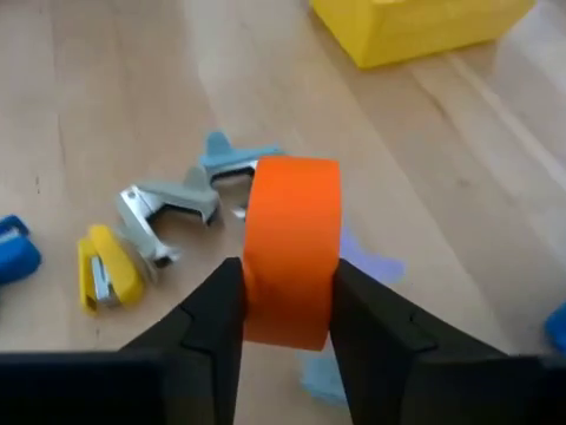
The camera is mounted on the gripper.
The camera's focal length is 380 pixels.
quick q: pixel (x=169, y=218) farther from cam than the orange tape roll at (x=290, y=248)? Reply YES or NO.
YES.
Between the grey staple remover at (x=163, y=203) and pixel (x=368, y=346), which is nearer the lens?
Pixel (x=368, y=346) sits closer.
between pixel (x=100, y=47) and pixel (x=467, y=327) which is further from camera
My answer is pixel (x=100, y=47).
Estimate how far from the lens pixel (x=443, y=318) is. Answer in mm.
About 183 millimeters from the camera.
Pixel (x=360, y=106): less than 500 millimeters from camera? Reply YES or NO.
YES.
Work out how far pixel (x=38, y=291) is from the camera's viewpoint. Answer in mm.
172 millimeters.
What distance is there between the grey staple remover at (x=163, y=203) and the orange tape roll at (x=290, y=248)? Answer in mm.
It comes to 105 millimeters.
